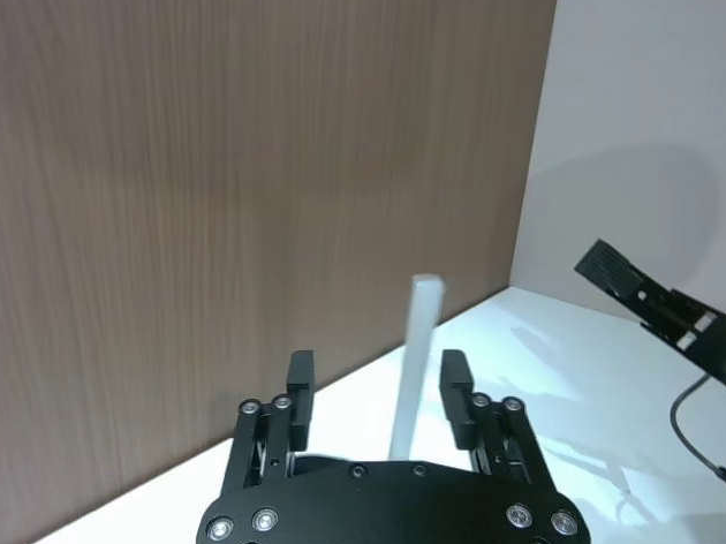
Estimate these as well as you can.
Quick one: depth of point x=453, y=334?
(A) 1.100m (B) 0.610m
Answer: B
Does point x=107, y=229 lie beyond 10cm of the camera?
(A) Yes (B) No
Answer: A
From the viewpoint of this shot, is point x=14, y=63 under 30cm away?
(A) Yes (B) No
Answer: A
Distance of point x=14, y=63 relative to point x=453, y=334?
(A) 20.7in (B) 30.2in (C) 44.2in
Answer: A
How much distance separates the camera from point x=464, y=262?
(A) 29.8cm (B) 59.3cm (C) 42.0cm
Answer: B
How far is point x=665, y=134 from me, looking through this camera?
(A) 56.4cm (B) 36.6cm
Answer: A
